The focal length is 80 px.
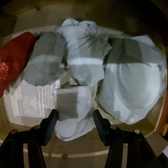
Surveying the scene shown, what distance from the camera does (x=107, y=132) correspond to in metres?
0.071

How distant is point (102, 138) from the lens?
7.1 centimetres

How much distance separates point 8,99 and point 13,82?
1.86 inches

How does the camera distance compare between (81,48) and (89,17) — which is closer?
(81,48)

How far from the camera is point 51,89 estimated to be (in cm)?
15.2

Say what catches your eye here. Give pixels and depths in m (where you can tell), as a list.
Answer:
- grey roll (45, 62)
- open drawer (76, 146)
- small white roll (74, 103)
- pale knotted roll (84, 48): 0.113 m
- red roll (1, 70)

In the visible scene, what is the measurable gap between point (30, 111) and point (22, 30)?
0.619ft

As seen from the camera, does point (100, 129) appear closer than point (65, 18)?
Yes

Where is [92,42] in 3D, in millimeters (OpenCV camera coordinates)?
(15, -64, 116)

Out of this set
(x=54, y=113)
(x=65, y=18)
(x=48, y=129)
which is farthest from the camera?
(x=65, y=18)

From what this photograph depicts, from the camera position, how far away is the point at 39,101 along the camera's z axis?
0.498 feet

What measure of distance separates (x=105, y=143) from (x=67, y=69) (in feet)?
0.429

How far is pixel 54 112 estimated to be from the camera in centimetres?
10.6

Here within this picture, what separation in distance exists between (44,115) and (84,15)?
9.24 inches

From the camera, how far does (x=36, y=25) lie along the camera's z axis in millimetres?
125

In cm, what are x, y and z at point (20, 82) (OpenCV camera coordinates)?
(-13.2, -0.4, 13.9)

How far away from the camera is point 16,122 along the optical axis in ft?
0.478

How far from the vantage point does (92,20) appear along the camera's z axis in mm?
142
